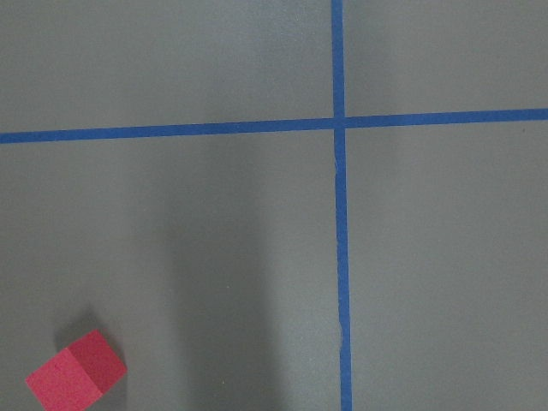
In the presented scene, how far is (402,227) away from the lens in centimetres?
36.0

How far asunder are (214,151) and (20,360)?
28.0 cm

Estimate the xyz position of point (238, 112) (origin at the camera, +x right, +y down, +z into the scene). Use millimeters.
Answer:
(-33, -85, 366)

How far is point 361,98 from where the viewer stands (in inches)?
14.12

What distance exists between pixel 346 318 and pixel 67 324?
26.7cm

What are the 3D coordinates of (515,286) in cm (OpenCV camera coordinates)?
(21.8, 7.4, 35.5)

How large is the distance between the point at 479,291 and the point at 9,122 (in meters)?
0.469

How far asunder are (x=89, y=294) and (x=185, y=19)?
0.904 ft

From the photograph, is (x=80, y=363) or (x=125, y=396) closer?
(x=80, y=363)

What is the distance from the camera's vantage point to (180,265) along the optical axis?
0.374 meters

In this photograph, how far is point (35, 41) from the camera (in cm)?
37.7

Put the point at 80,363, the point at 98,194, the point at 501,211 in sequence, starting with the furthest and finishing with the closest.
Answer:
the point at 98,194, the point at 501,211, the point at 80,363

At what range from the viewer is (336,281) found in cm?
36.5

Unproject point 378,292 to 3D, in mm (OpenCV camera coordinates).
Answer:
(95, 81, 363)

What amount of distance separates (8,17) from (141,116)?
163mm

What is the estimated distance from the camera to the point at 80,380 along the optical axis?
0.330 m

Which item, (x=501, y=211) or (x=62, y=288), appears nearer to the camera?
(x=501, y=211)

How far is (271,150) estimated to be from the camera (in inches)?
14.39

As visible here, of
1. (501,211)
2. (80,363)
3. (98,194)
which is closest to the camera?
(80,363)

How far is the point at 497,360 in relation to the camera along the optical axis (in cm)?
35.7

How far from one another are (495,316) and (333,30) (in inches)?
11.73

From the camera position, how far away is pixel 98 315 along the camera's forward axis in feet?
1.244
